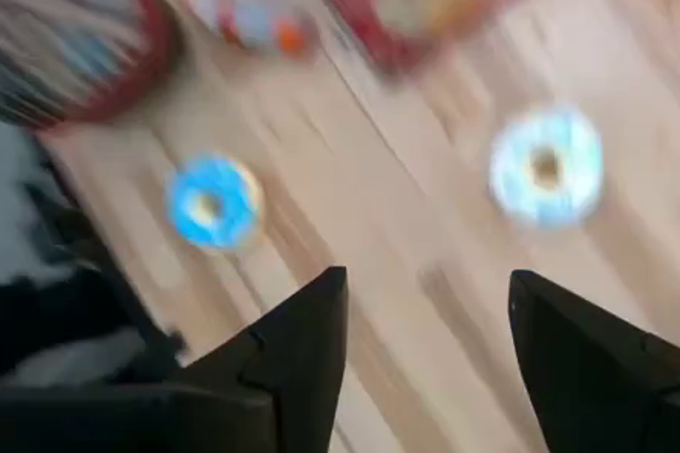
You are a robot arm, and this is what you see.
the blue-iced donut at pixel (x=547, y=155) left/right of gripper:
right
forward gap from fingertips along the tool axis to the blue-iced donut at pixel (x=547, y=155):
25.5 centimeters
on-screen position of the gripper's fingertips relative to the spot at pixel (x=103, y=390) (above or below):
above
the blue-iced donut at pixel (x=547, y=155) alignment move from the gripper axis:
10.7 centimeters to the right and 3.8 centimeters down
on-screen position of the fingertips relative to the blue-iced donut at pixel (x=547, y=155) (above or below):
below
